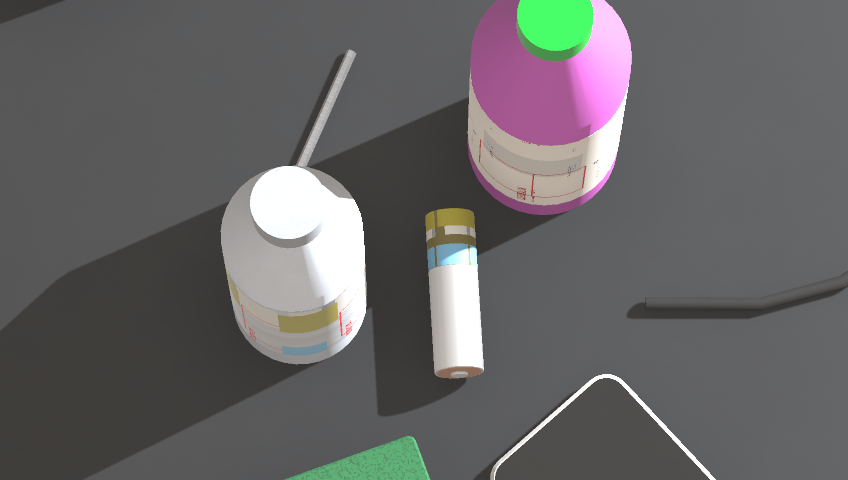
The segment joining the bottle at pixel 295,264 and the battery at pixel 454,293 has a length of 0.12m.
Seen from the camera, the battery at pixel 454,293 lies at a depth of 1.59m.
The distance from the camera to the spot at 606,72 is 1.51m.
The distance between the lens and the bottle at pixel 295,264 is 1.49m.
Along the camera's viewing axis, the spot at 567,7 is 1.47m out.
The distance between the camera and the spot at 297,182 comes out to 1.48m.
